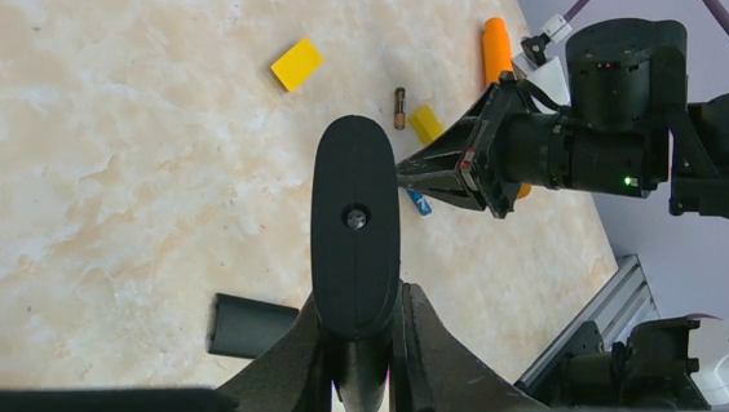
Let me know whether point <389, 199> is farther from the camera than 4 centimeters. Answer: Yes
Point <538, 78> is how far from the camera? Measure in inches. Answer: 18.8
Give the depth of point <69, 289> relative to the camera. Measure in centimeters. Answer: 30.7
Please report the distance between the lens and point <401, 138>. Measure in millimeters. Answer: 538
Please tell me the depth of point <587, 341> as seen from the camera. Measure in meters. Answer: 0.668
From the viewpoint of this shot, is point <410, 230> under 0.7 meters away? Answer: Yes
